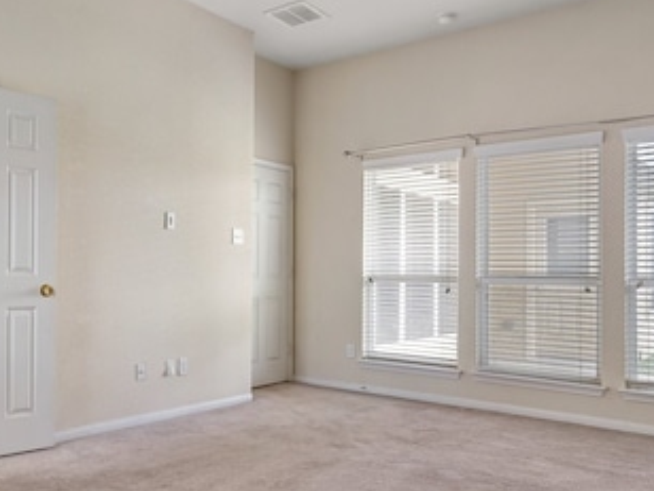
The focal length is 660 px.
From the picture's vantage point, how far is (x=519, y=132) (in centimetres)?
546

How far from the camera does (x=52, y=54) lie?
4.17m

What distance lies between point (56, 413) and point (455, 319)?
3.31m

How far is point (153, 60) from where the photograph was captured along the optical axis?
486cm

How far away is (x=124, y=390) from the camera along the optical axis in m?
4.56

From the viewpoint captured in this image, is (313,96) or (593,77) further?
(313,96)

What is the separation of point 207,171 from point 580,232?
292cm

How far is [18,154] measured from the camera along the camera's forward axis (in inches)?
151

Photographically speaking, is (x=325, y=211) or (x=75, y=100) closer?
(x=75, y=100)

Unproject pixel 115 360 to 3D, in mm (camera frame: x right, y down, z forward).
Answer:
(-1503, 813, 4504)

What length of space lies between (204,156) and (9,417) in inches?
98.8

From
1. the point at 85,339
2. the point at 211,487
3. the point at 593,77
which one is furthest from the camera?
the point at 593,77

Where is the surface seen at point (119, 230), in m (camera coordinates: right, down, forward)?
(-1.49, -0.11, 4.57)

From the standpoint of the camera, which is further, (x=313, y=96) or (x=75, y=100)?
(x=313, y=96)

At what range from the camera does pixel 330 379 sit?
6.44 m

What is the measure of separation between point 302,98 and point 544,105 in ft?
7.95

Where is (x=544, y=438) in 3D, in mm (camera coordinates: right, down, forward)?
(1459, 1319, 4625)

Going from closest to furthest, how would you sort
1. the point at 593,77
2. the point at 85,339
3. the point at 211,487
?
the point at 211,487, the point at 85,339, the point at 593,77

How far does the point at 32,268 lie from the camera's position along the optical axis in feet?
12.9

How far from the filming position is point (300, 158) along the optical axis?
676 cm

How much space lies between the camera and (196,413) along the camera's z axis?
16.6 feet

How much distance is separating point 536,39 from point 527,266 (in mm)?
1783

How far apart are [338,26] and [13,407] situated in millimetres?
3888
